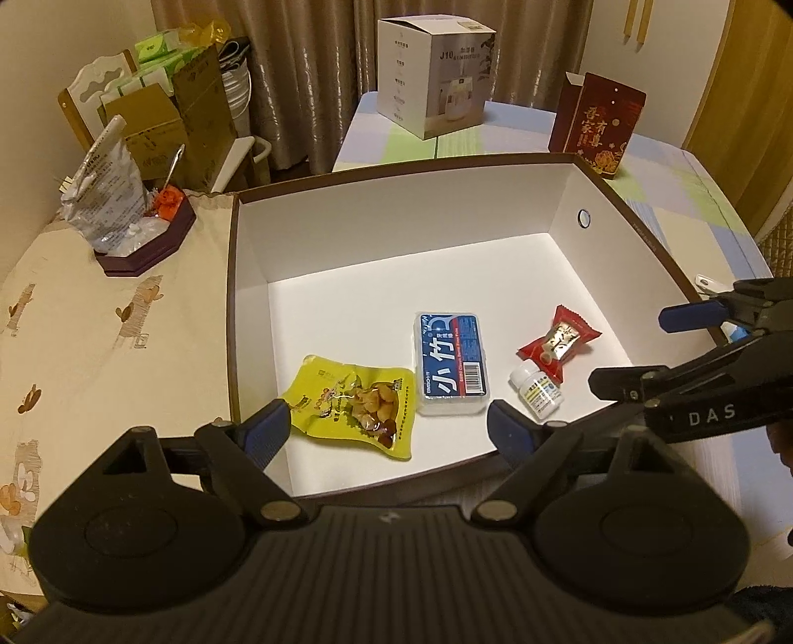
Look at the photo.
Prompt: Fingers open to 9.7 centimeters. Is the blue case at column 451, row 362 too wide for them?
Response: No.

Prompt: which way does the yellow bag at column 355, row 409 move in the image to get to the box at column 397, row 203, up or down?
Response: Up.

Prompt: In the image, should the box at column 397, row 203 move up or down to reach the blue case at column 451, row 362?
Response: Down.

